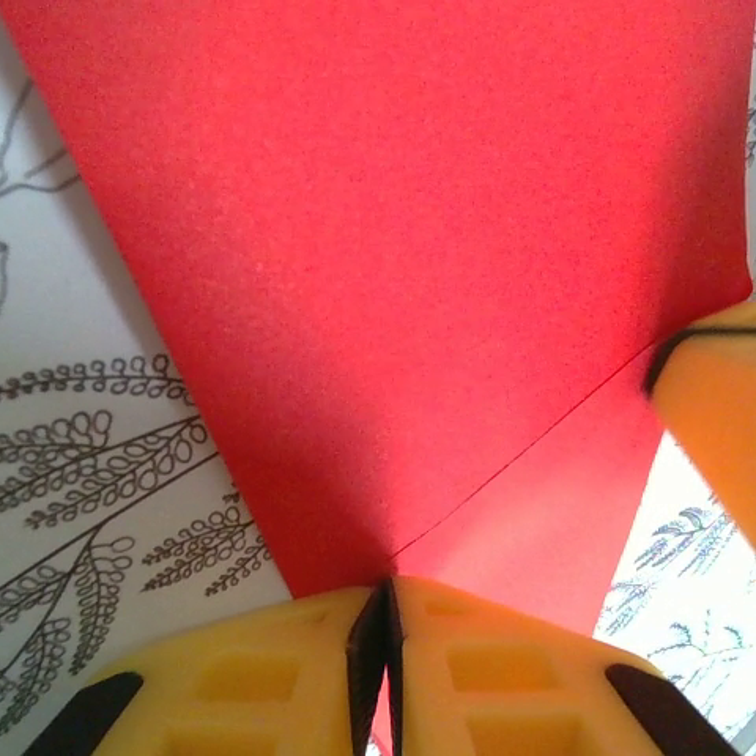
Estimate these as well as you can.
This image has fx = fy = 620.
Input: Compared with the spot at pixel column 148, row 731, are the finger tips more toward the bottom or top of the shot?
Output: top
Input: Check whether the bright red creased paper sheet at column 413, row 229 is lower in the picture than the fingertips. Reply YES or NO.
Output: NO
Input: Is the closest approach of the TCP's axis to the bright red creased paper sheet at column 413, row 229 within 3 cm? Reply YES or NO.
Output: NO
